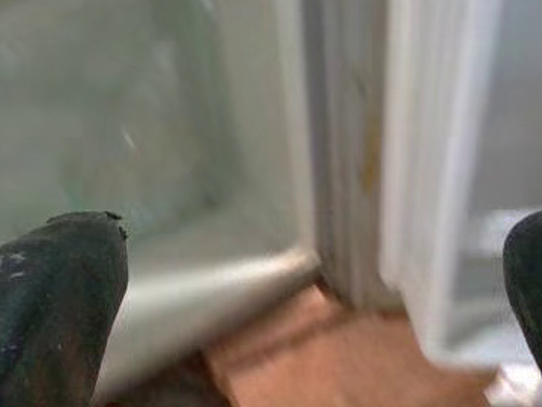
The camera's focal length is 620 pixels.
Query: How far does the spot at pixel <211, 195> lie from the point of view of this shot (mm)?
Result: 512 mm
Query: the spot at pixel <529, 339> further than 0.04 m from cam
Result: yes
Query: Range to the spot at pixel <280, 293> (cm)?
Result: 49.1 cm
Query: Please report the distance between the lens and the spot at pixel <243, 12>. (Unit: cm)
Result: 36.7 cm
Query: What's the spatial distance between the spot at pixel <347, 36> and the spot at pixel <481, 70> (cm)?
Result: 10.0 cm
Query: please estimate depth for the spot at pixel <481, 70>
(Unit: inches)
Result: 8.5 in
